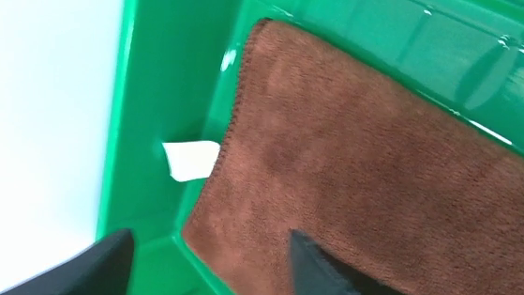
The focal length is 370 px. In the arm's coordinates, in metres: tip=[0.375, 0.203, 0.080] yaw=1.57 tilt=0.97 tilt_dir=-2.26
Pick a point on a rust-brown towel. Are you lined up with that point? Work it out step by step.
Rust-brown towel: at (333, 154)
Going straight down, the gripper lands at: (284, 207)
Gap right in the picture ≈ 0.024 m
Gap up in the picture ≈ 0.031 m
Picture right, in the arm's axes = (cos(yaw), sin(yaw)) = (cos(1.57), sin(1.57)) = (0.001, 1.000)
Picture up, in the arm's axes = (-sin(yaw), cos(yaw)) = (-1.000, 0.001)
Move = gap right × picture right + gap up × picture up = 0.024 × (0.001, 1.000) + 0.031 × (-1.000, 0.001) = (-0.031, 0.024) m
Goal = tip + move = (0.375, 0.203) + (-0.031, 0.024) = (0.344, 0.227) m
Distance to move = √((-0.031)² + 0.024²) = 0.039 m
Lined up (within 0.02 m)? 0.039 ≥ 0.02, so no
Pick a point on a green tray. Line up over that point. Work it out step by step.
Green tray: at (431, 15)
Going straight down, the gripper lands at: (284, 207)
Gap right in the picture ≈ 0.052 m
Gap up in the picture ≈ 0.084 m
Picture right, in the arm's axes = (cos(yaw), sin(yaw)) = (cos(1.57), sin(1.57)) = (0.001, 1.000)
Picture up, in the arm's axes = (-sin(yaw), cos(yaw)) = (-1.000, 0.001)
Move = gap right × picture right + gap up × picture up = 0.052 × (0.001, 1.000) + 0.084 × (-1.000, 0.001) = (-0.084, 0.052) m
Goal = tip + move = (0.375, 0.203) + (-0.084, 0.052) = (0.291, 0.255) m
Distance to move = √((-0.084)² + 0.052²) = 0.099 m
Lined up already (within 0.02 m)? 0.099 ≥ 0.02, so no
